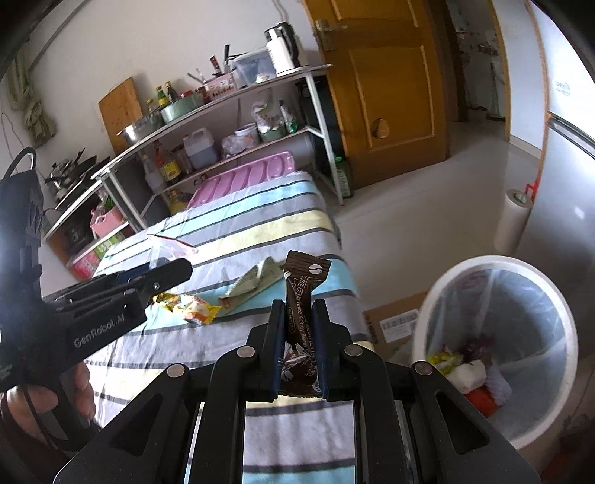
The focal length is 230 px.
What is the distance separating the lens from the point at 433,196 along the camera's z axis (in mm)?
1056

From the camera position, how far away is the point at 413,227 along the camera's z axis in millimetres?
951

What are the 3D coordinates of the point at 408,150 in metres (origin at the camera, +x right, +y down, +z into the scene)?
(0.686, -0.605, 1.180)

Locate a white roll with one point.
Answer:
(513, 219)

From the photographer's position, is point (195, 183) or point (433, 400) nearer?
point (433, 400)

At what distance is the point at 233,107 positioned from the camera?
1122 mm

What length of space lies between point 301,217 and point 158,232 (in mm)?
341

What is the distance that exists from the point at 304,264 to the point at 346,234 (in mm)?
938

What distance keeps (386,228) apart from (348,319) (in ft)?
2.947

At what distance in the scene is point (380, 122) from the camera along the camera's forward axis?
1050mm

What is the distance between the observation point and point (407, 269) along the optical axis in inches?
31.89

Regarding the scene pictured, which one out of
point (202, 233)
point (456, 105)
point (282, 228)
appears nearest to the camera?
point (282, 228)

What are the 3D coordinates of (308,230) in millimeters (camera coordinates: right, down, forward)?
(16, -26, 299)

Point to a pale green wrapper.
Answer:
(253,285)

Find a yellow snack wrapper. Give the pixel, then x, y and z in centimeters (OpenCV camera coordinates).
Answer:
[189,307], at (-11.7, 6.2, 22.8)

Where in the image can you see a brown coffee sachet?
[303, 294]

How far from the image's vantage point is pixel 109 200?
0.842 m

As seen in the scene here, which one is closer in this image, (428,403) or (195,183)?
(428,403)

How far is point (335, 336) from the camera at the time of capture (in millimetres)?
89

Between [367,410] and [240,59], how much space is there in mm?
1253

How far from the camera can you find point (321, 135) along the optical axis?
0.973m

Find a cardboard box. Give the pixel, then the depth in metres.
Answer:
(390,324), 0.482 metres

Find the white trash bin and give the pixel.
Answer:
[494,268]
